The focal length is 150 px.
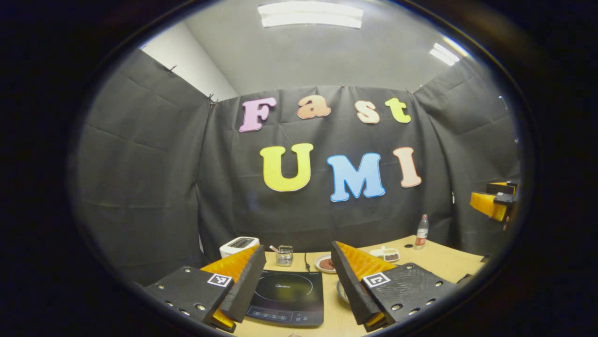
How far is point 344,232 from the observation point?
2.787 feet

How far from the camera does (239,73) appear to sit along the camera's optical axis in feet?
6.09

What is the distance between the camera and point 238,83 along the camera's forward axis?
2.07 metres

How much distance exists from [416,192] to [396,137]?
1.612 ft

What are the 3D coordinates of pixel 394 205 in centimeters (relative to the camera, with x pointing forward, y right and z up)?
(84.4, 65.7, -26.5)

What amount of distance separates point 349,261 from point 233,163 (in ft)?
3.40

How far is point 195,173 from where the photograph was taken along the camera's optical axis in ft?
3.06

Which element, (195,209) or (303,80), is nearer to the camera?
(195,209)

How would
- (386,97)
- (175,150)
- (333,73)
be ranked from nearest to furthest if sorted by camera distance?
(175,150) → (386,97) → (333,73)

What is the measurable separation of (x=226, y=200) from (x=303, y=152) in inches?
25.30

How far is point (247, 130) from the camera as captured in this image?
1066 millimetres

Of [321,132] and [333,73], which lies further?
[333,73]

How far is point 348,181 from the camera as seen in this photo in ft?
3.03

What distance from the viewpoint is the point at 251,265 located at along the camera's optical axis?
0.10m

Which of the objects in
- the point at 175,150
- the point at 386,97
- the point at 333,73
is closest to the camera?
the point at 175,150

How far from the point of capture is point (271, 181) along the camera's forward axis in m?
0.94

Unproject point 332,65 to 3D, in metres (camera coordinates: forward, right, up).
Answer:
(1.737, 0.541, 1.871)

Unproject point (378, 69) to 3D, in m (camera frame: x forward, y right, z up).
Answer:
(1.609, 1.290, 1.856)

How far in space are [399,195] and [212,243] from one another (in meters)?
1.38

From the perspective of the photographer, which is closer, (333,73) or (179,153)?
(179,153)

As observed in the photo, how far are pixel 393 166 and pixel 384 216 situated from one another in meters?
0.40

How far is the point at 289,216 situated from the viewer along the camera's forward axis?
89.7 centimetres

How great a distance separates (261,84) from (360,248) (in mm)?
2877
